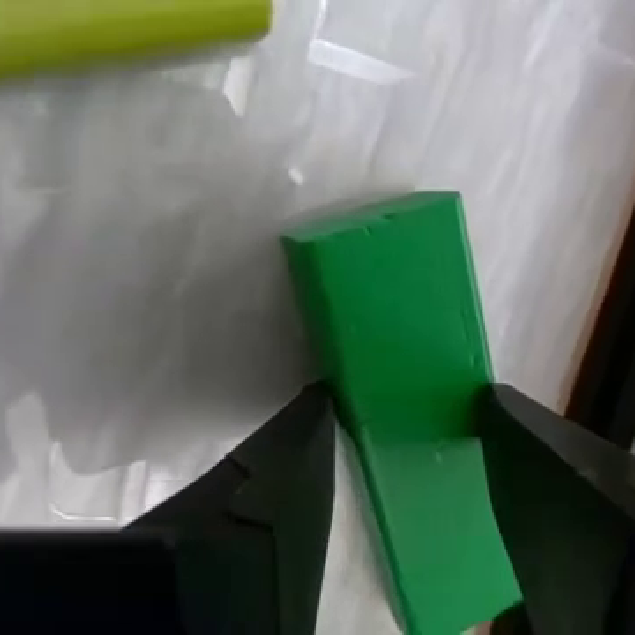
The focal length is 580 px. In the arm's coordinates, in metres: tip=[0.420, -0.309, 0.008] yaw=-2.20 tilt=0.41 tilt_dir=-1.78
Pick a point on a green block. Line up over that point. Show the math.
Green block: at (387, 309)
Where the gripper would land: (396, 416)
Offset right in the image ≈ -0.008 m
Offset up in the image ≈ 0.023 m
Image right, in the arm's axes = (cos(yaw), sin(yaw)) = (cos(-2.20), sin(-2.20)) = (-0.589, -0.808)
Image up, in the arm's axes = (-sin(yaw), cos(yaw)) = (0.808, -0.589)
Move = offset right · image right + offset up · image up = -0.008 · (-0.589, -0.808) + 0.023 · (0.808, -0.589) = (0.023, -0.007) m
Target = tip + move = (0.420, -0.309) + (0.023, -0.007) = (0.443, -0.316) m
Distance to move = √(0.023² + (-0.007)²) = 0.024 m
Lined up to begin with (within 0.02 m)? 0.024 ≥ 0.02, so no
